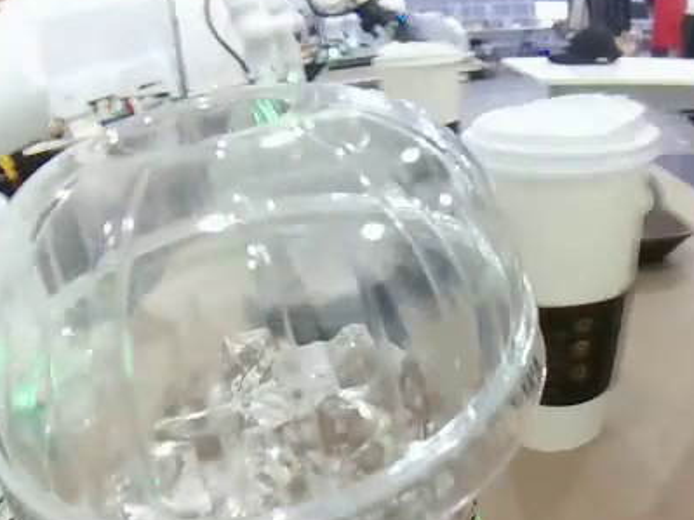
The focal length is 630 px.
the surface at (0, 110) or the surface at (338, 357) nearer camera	the surface at (338, 357)
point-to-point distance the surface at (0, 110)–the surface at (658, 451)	69.4 centimetres
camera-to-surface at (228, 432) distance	8.9 centimetres
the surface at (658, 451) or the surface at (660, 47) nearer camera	the surface at (658, 451)
